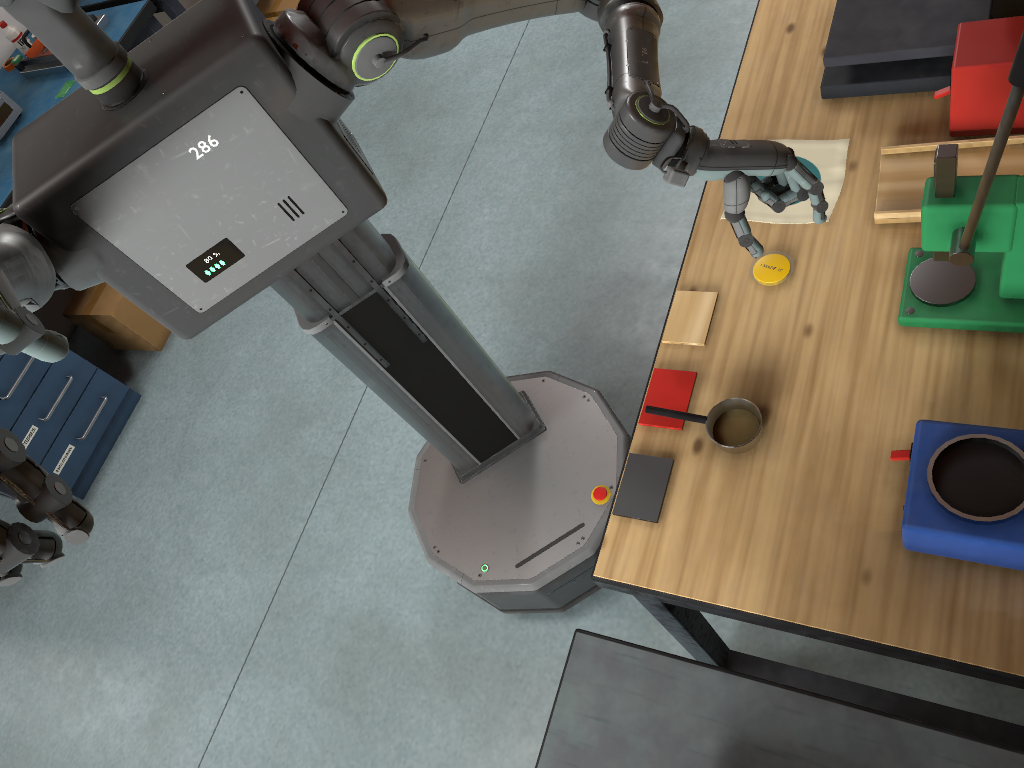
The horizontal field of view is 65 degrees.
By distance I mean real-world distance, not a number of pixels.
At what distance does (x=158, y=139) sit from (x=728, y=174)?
0.697 meters

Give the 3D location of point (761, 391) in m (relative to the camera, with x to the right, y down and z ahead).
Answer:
(0.370, 0.011, 1.201)

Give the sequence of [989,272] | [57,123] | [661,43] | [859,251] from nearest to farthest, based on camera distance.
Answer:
[57,123], [989,272], [859,251], [661,43]

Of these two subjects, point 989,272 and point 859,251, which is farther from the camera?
point 859,251

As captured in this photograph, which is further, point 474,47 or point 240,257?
point 474,47

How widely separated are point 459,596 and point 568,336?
829mm

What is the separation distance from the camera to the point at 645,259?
247.7cm

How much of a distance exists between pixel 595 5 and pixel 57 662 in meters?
2.596

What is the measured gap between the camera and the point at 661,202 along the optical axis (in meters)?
2.566

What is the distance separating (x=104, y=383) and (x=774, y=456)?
8.619 feet

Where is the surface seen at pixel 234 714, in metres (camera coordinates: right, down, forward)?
(-0.776, 0.924, 2.260)

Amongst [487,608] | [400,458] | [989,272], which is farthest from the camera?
[400,458]

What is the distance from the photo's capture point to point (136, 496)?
2867mm

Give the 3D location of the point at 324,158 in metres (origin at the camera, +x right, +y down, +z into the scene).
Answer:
(-0.241, -0.290, 1.041)

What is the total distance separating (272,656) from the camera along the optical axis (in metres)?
2.305

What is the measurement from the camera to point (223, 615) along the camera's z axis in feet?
8.032

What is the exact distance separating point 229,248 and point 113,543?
6.959 ft

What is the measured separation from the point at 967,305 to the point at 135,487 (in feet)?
8.858

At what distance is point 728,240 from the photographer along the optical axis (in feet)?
4.467

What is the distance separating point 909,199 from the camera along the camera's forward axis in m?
1.248

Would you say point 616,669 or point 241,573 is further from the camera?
point 241,573

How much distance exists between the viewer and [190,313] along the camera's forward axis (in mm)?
1124

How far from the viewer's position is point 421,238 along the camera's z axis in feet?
9.651
